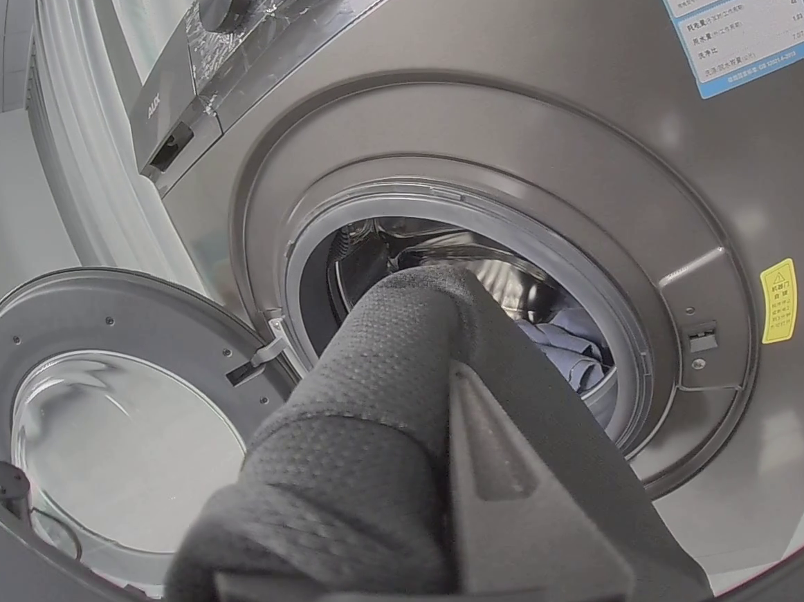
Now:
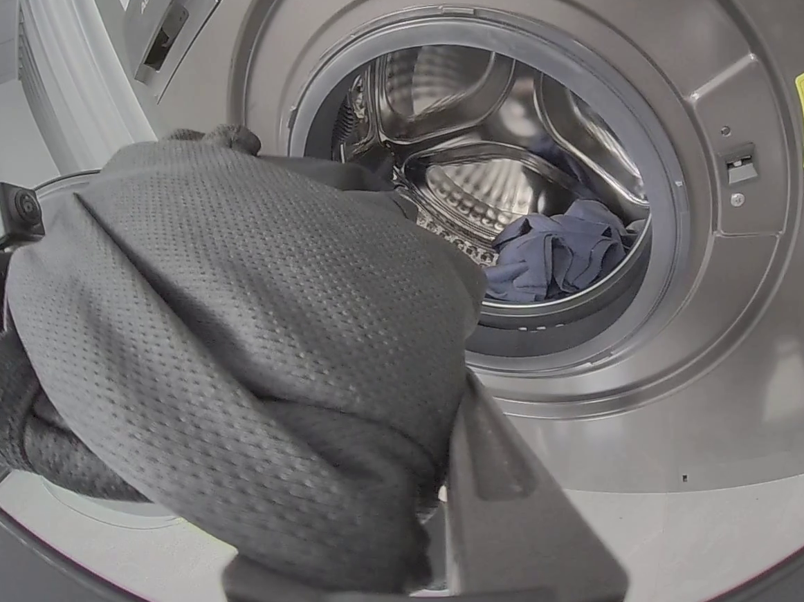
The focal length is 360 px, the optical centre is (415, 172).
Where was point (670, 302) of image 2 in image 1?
[635, 438]
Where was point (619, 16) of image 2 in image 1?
[596, 210]
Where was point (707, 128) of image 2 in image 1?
[673, 308]
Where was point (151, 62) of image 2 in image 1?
[157, 163]
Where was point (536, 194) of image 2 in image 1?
[527, 287]
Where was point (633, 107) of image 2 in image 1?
[603, 290]
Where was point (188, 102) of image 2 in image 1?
[192, 209]
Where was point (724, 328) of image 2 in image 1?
[689, 456]
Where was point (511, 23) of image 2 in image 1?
[493, 212]
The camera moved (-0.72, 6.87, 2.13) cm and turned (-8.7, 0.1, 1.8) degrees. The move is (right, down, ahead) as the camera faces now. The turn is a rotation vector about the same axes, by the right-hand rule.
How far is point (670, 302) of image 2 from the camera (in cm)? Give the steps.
Same point in image 1: (635, 438)
Lens distortion: too large to triangulate
Estimated depth ≈ 20.5 cm
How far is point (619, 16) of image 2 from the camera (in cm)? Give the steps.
Same point in image 1: (596, 210)
Lens distortion: too large to triangulate
Estimated depth ≈ 15.7 cm
